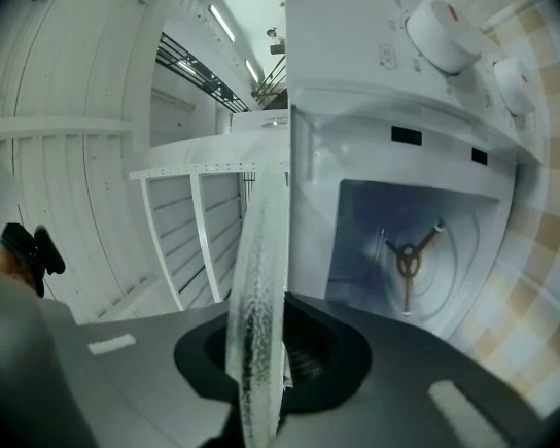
Distance (the bare rotor hub at <408, 261>, point <229, 165>) (centimeters): 71
Euclidean point <190, 298>–point <224, 266> (centimeters): 58
d(point <387, 266>, point <404, 168>) (centimeters): 31
